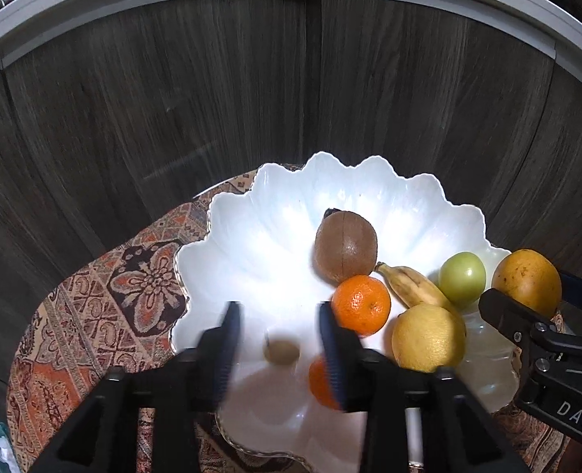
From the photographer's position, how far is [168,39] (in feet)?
0.69

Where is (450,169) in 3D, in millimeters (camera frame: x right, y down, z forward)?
(228, -96, 303)

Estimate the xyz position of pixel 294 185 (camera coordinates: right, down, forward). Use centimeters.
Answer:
(0.4, -5.1, 25.0)

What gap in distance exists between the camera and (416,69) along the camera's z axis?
10.01 inches

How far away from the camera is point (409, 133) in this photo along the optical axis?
1.061 feet

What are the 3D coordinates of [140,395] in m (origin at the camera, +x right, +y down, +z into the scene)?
(-0.048, 0.051, 0.059)

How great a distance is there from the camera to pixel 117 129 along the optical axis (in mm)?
238

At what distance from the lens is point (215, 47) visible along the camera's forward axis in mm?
262

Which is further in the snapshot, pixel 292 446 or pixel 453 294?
pixel 453 294

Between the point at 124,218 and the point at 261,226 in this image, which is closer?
the point at 261,226

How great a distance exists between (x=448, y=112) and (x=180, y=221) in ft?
1.22

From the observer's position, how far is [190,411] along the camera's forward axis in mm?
51

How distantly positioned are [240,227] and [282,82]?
30.8cm

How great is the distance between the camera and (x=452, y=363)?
5.05 inches

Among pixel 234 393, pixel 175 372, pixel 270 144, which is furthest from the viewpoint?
pixel 270 144

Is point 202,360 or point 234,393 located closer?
point 202,360

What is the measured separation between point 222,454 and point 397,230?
0.854 ft

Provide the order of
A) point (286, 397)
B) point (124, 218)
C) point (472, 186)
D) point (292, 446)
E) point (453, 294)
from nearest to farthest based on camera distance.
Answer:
1. point (292, 446)
2. point (286, 397)
3. point (453, 294)
4. point (472, 186)
5. point (124, 218)

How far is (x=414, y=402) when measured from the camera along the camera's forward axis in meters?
0.07

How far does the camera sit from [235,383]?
13.3 cm

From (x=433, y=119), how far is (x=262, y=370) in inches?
13.97

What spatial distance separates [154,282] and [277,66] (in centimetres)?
37.0

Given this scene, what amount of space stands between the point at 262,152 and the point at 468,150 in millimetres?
344
